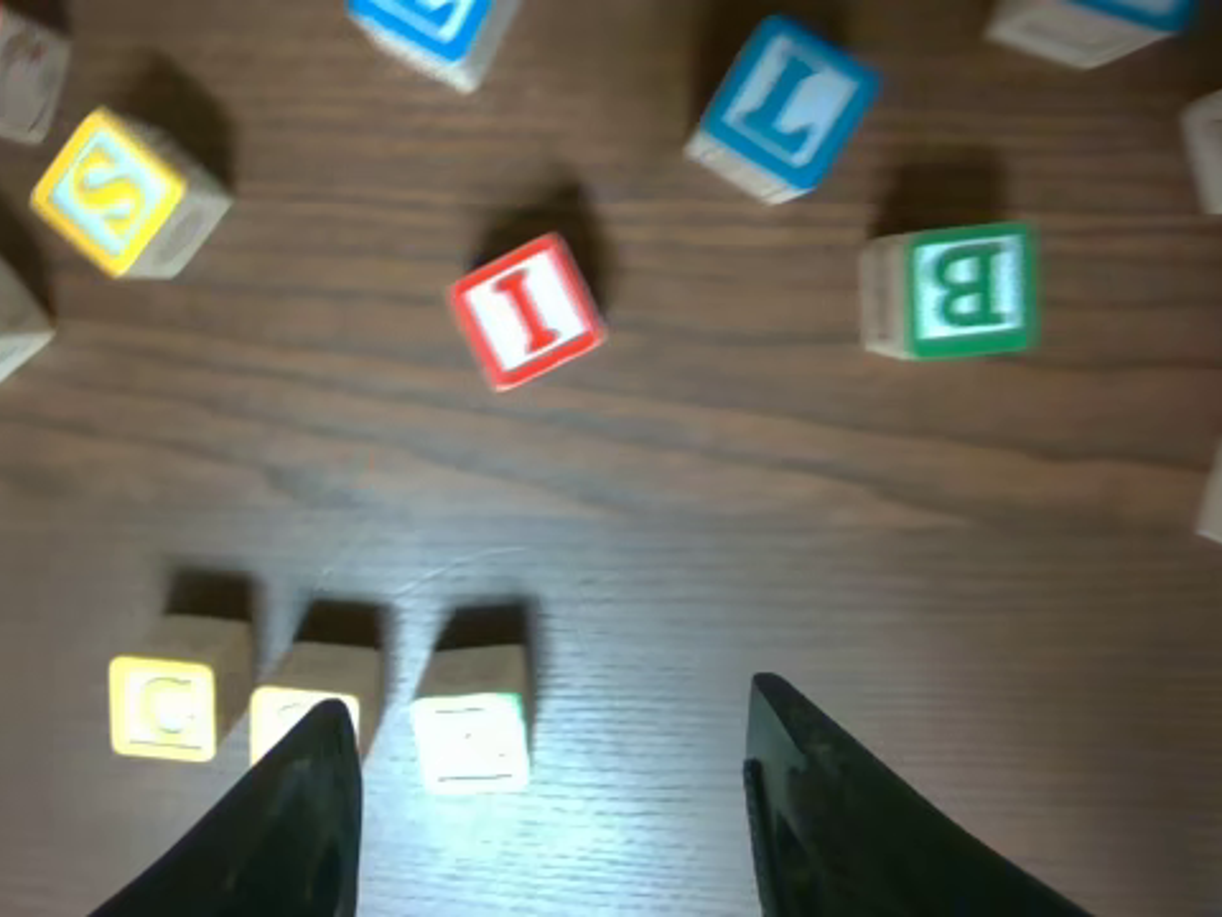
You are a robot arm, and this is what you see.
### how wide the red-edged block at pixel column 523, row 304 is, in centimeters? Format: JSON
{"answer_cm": 3.2}

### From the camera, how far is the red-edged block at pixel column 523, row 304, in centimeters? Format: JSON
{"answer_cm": 20.4}

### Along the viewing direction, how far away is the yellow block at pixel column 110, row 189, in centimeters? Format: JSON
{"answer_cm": 20.4}

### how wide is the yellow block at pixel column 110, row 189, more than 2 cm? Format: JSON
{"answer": true}

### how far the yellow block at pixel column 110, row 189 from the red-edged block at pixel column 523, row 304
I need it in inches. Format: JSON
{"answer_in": 4.2}

